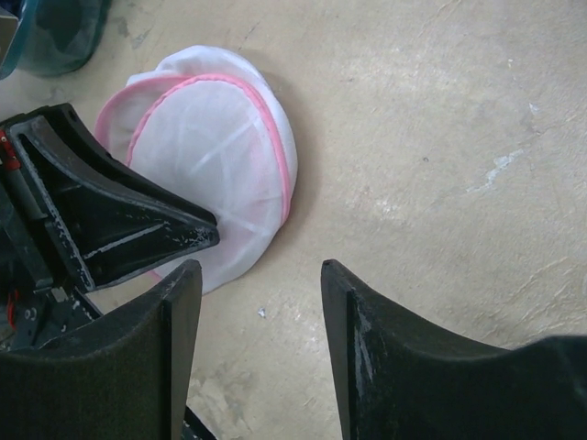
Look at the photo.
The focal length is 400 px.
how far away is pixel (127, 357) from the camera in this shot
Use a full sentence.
Measured from the camera, pixel (127, 357) is 0.066 m away.

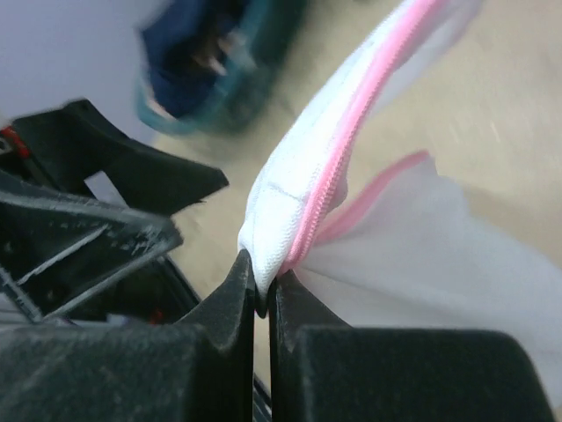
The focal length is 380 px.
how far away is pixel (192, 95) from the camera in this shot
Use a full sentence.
Measured from the camera, pixel (192, 95) is 0.414 m away.

